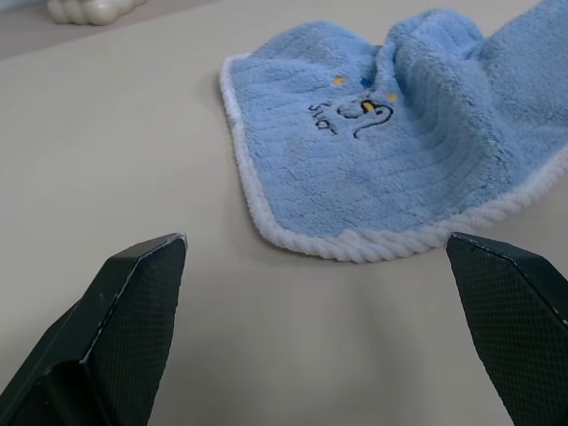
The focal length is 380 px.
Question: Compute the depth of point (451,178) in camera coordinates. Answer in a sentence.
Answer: The z-distance from the camera to point (451,178) is 16.5 cm.

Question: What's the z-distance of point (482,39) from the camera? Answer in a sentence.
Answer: The range from the camera to point (482,39) is 23.3 cm.

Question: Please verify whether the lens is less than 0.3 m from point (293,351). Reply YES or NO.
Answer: YES

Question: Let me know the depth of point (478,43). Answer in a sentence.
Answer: The distance between the lens and point (478,43) is 22.9 cm.

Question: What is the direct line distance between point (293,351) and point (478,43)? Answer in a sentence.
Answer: Point (293,351) and point (478,43) are 21.4 cm apart.

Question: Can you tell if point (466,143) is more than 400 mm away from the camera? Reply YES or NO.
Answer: NO

